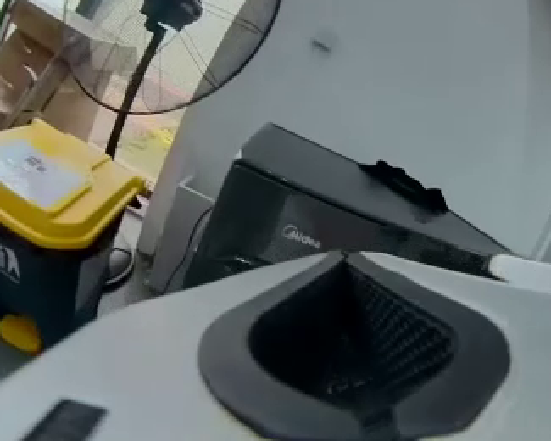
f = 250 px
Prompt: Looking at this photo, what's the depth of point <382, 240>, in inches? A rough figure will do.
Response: Point <382, 240> sits about 12 in away.

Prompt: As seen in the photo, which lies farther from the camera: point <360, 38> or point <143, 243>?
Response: I think point <143, 243>.

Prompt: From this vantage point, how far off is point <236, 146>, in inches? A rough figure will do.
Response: Looks like 41 in.

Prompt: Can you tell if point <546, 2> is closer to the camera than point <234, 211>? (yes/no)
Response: no

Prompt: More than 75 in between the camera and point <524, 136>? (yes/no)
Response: no

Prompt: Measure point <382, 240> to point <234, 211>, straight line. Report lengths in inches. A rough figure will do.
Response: Around 7 in.

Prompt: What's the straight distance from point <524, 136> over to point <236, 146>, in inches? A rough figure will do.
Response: I get 61 in.

